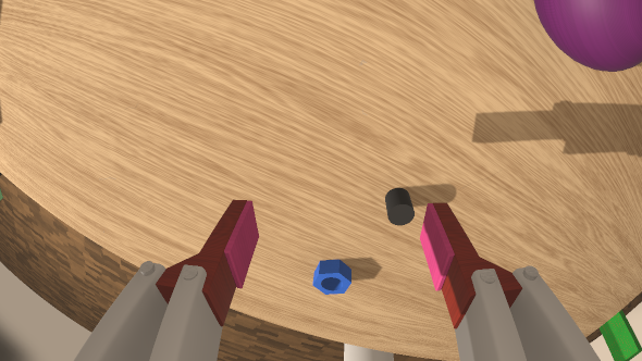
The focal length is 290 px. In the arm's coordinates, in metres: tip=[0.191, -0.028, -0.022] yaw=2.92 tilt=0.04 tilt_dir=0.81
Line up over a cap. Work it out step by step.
Cap: pixel (399, 207)
Going straight down, the gripper lands at: (343, 147)
Gap right in the image ≈ 0.033 m
Gap up in the image ≈ -0.027 m
Image right, in the arm's axes = (cos(yaw), sin(yaw)) = (cos(2.92), sin(2.92)) = (-0.976, 0.220)
Image up, in the arm's axes = (-sin(yaw), cos(yaw)) = (-0.220, -0.976)
Move = gap right × image right + gap up × image up = 0.033 × (-0.976, 0.220) + (-0.027) × (-0.220, -0.976) = (-0.026, 0.034) m
Goal = tip + move = (0.191, -0.028) + (-0.026, 0.034) = (0.165, 0.006) m
Length of the move = √((-0.026)² + 0.034²) = 0.043 m
Already lined up (within 0.02 m)? 0.043 ≥ 0.02, so no
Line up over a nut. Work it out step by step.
Nut: pixel (332, 270)
Going straight down, the gripper lands at: (343, 147)
Gap right in the image ≈ -0.006 m
Gap up in the image ≈ -0.091 m
Image right, in the arm's axes = (cos(yaw), sin(yaw)) = (cos(2.92), sin(2.92)) = (-0.976, 0.220)
Image up, in the arm's axes = (-sin(yaw), cos(yaw)) = (-0.220, -0.976)
Move = gap right × image right + gap up × image up = -0.006 × (-0.976, 0.220) + (-0.091) × (-0.220, -0.976) = (0.026, 0.087) m
Goal = tip + move = (0.191, -0.028) + (0.026, 0.087) = (0.217, 0.059) m
Length of the move = √(0.026² + 0.087²) = 0.091 m
Already lined up (within 0.02 m)? 0.091 ≥ 0.02, so no
